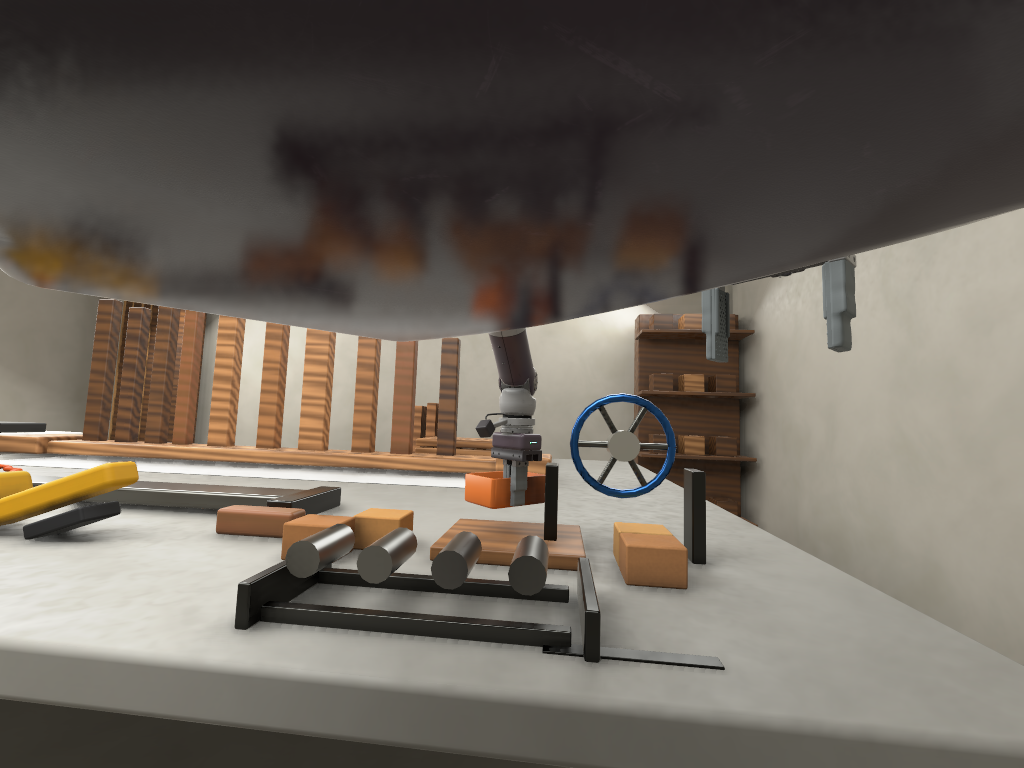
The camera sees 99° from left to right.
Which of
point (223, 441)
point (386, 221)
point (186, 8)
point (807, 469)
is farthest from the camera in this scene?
point (807, 469)

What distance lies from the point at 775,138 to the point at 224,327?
2.445m

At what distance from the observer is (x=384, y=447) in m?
3.813

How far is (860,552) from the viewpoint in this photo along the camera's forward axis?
201.5 centimetres

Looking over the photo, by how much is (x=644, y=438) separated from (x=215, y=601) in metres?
3.121

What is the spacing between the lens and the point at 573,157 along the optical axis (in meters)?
0.097

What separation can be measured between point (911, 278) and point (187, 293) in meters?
2.381

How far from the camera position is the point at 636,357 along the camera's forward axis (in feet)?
11.439

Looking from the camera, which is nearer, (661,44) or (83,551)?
(661,44)

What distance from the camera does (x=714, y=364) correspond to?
333.0 cm

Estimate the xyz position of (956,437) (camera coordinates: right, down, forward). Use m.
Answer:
(1.575, 0.190, 1.541)

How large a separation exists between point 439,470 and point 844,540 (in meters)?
1.998

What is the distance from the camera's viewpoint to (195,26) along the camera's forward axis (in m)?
0.067

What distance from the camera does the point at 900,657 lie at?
46.5 centimetres

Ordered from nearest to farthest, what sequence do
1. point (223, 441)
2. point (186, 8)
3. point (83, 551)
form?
point (186, 8) < point (83, 551) < point (223, 441)

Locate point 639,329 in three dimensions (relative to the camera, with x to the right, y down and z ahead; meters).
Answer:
(1.002, -0.428, 3.417)

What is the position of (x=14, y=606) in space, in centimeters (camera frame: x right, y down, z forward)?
(-58.9, 26.3, 51.5)

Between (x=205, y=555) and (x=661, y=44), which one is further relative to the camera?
(x=205, y=555)

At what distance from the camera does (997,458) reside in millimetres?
1395

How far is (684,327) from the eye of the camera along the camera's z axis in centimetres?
321.5

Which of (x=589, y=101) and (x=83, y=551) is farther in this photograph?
(x=83, y=551)

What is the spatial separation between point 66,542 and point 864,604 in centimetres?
128.6

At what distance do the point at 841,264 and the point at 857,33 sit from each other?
375 mm
